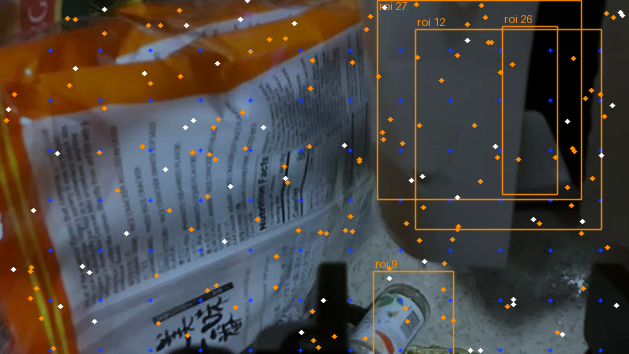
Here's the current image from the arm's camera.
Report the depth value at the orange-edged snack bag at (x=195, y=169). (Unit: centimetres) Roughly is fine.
32
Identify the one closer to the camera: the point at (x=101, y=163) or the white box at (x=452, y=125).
white box at (x=452, y=125)
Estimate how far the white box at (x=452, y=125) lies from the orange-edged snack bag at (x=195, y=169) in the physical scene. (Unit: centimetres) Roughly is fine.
18
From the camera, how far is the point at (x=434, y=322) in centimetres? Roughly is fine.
59
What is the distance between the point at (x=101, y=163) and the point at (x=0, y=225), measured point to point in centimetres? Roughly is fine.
5
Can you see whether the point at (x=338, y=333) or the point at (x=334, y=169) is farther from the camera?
point at (x=334, y=169)
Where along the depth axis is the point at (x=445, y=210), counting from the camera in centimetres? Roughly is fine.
16
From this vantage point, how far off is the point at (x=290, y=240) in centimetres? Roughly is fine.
39
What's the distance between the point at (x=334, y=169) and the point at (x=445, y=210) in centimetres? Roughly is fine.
23
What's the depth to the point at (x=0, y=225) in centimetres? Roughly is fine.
27
